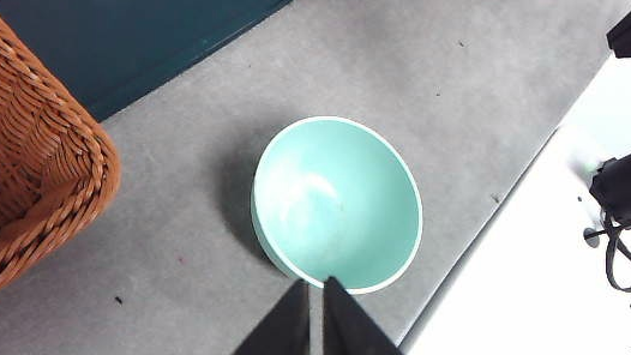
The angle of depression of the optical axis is 58°.
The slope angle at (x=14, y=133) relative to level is 69°.
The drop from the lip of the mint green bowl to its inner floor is 5 centimetres.
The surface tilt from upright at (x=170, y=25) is 89°.
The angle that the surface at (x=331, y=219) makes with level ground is 11°.
